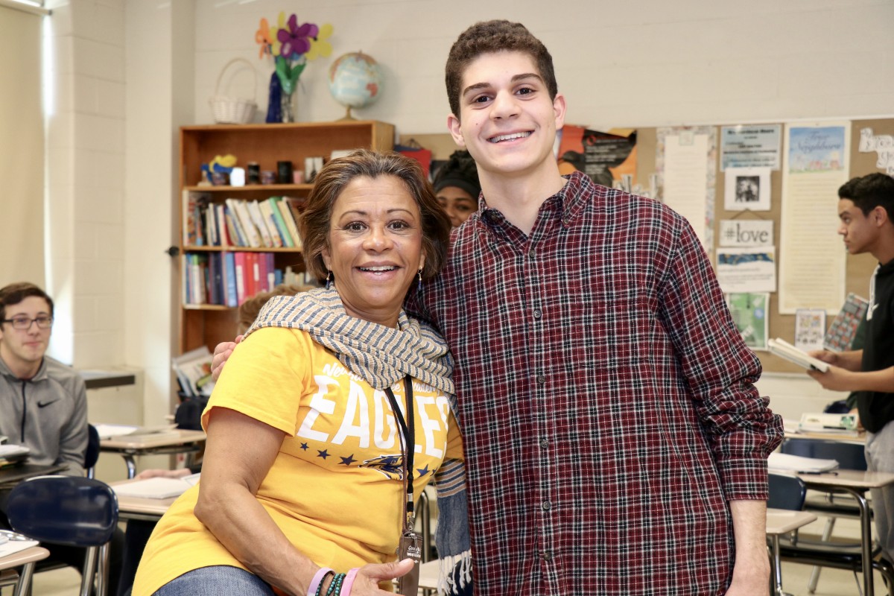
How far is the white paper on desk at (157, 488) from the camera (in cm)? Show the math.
Edge pixels: (112, 485), (192, 485)
Real size ≈ 26.7 cm
Size in the image = 192 - 112 = 80 px
Focal length ≈ 940 px
Distance = focal length · real size / size in the image = 940 · 26.7 / 80 = 313.7 cm
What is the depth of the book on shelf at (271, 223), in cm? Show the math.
Edge pixels: (263, 200), (278, 247)
Real size ≈ 30.8 cm
Size in the image = √((278 - 263)² + (247 - 200)²) = 49 px
Distance = focal length · real size / size in the image = 940 · 30.8 / 49 = 590.9 cm
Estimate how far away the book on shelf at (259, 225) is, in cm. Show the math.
Edge pixels: (251, 201), (268, 247)
Real size ≈ 31.0 cm
Size in the image = √((268 - 251)² + (247 - 201)²) = 49 px
Distance = focal length · real size / size in the image = 940 · 31.0 / 49 = 594.7 cm
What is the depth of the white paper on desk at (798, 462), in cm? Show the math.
Edge pixels: (767, 459), (837, 468)
Real size ≈ 27.9 cm
Size in the image = √((837 - 767)² + (468 - 459)²) = 71 px
Distance = focal length · real size / size in the image = 940 · 27.9 / 71 = 369.4 cm
